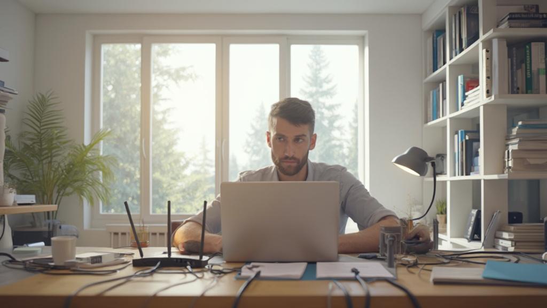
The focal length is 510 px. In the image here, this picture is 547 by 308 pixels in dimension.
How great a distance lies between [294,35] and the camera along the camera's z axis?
4.89 metres

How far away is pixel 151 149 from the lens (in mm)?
4820

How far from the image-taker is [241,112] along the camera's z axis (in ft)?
15.9

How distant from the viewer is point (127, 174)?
4.84m

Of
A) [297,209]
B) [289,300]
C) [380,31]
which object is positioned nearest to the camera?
[289,300]

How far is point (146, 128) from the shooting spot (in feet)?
15.7

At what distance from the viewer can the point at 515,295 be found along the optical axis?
47.4 inches

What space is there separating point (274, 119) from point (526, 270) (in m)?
1.40

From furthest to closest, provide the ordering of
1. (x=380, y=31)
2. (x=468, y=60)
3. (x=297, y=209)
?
1. (x=380, y=31)
2. (x=468, y=60)
3. (x=297, y=209)

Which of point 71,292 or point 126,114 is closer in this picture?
point 71,292

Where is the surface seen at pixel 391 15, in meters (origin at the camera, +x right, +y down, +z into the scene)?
(1.10, -1.29, 4.72)

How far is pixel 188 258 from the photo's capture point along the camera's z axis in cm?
161

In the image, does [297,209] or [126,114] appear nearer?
[297,209]

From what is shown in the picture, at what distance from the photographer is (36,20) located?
4.73 meters

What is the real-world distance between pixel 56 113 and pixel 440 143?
11.6 feet

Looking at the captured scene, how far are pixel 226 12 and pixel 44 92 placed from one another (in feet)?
6.04

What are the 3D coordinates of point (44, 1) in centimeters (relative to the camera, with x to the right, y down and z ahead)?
(-199, -132, 440)

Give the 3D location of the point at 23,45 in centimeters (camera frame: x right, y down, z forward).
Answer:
(-223, -97, 452)

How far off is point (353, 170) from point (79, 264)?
354 centimetres

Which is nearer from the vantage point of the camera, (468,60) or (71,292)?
(71,292)

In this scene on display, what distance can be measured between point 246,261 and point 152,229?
3108mm

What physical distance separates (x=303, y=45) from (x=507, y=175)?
2514 millimetres

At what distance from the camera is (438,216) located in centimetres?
431
